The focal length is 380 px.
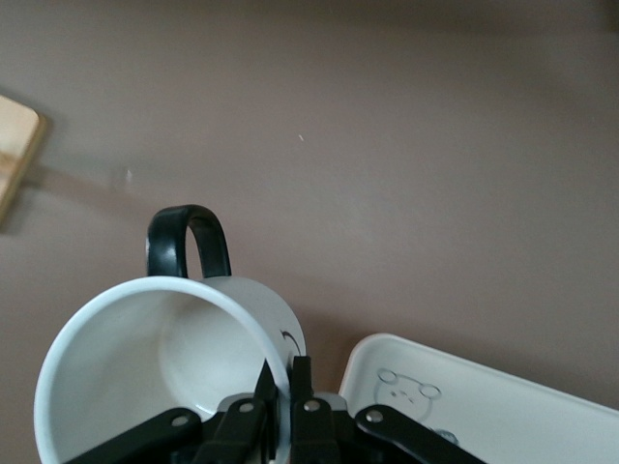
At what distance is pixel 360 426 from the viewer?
107 mm

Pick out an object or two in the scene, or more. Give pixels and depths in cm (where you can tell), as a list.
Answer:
- black loop handle [189, 243]
- cup [146, 367]: 19.1 cm

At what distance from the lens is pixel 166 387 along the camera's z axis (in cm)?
20.3

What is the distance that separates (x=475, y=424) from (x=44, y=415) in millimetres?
342

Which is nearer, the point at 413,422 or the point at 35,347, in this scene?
the point at 413,422

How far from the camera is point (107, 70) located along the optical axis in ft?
1.459

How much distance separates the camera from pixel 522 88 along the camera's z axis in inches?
14.37

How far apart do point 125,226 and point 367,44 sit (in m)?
0.333

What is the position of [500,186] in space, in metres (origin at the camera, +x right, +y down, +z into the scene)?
(0.182, -0.049, 0.360)

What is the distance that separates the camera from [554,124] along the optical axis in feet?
1.172

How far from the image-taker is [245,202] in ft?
1.318

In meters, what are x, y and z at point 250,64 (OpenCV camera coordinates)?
(-0.070, -0.192, 0.415)

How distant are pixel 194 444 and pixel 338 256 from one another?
0.283 meters

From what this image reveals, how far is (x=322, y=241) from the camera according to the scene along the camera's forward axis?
38.4cm

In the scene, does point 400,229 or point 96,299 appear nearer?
point 96,299

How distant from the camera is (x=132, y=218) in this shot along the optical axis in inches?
16.62

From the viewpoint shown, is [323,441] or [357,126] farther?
[357,126]

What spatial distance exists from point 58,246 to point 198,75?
257 mm
